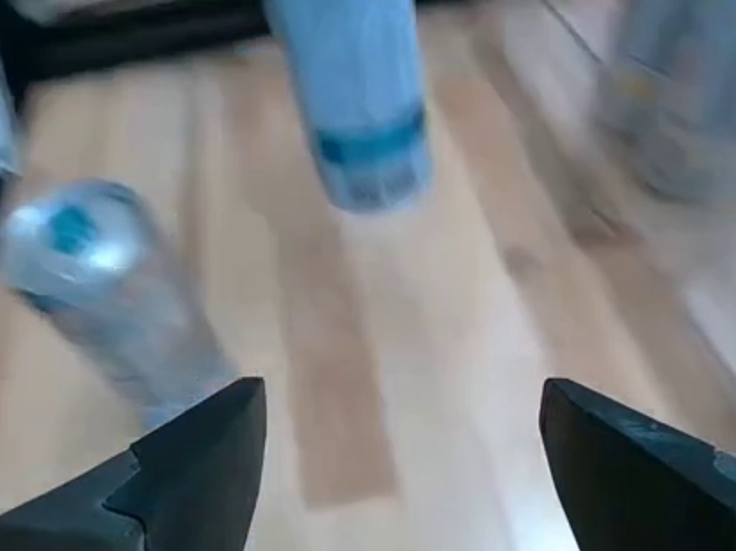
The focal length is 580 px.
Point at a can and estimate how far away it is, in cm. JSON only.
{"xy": [86, 260], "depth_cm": 19.0}
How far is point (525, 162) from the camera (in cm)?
38.1
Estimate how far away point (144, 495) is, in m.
0.063
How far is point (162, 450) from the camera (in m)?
0.075
